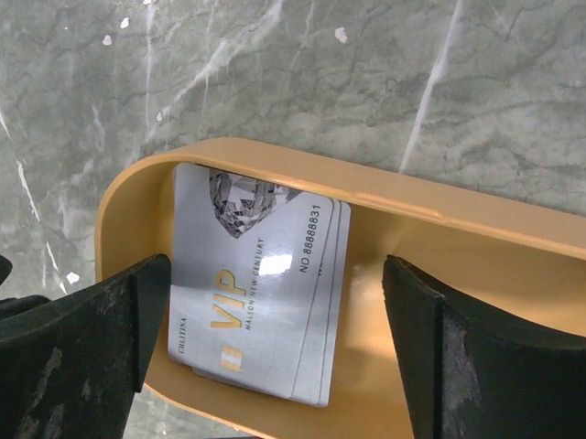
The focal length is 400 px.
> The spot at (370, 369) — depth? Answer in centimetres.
17.2 cm
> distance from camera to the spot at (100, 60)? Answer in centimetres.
16.0 cm
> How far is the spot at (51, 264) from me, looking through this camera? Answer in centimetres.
20.8 cm
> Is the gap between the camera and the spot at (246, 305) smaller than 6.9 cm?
no
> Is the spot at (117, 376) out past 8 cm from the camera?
yes
